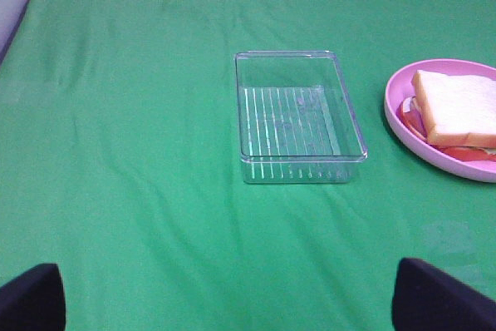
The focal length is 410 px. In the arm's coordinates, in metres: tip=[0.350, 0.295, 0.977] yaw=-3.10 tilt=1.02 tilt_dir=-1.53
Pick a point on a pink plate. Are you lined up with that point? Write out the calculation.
Pink plate: at (482, 170)
Going straight down, the gripper lands: below the image
Offset right in the image ≈ 0.281 m
Offset up in the image ≈ 0.233 m
Image right, in the arm's axes = (cos(yaw), sin(yaw)) = (cos(-3.10), sin(-3.10)) = (-0.999, -0.042)
Image up, in the arm's axes = (-sin(yaw), cos(yaw)) = (0.042, -0.999)
Move = offset right × image right + offset up × image up = 0.281 × (-0.999, -0.042) + 0.233 × (0.042, -0.999) = (-0.271, -0.245) m
Target = tip + move = (0.350, 0.295) + (-0.271, -0.245) = (0.079, 0.050) m
Distance to move = √((-0.271)² + (-0.245)²) = 0.365 m
Lined up (within 0.02 m)? 0.365 ≥ 0.02, so no
